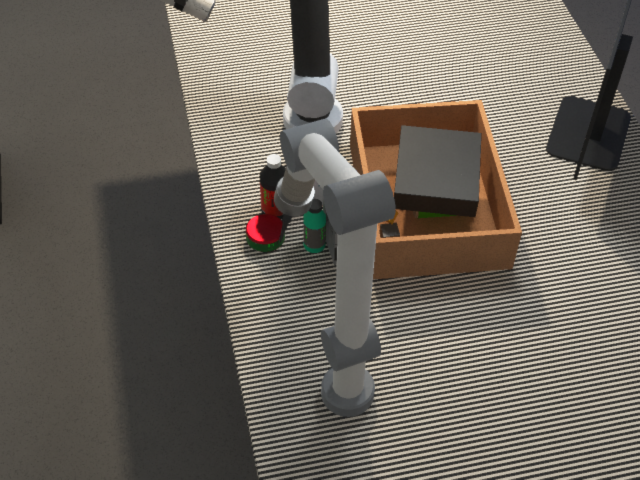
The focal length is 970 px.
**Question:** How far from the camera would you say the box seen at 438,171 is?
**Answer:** 2.05 m.

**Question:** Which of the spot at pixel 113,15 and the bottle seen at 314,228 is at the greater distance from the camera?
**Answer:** The spot at pixel 113,15.

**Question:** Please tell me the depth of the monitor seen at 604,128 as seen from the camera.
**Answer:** 2.32 m.

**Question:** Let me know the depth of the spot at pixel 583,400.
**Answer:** 1.86 m.

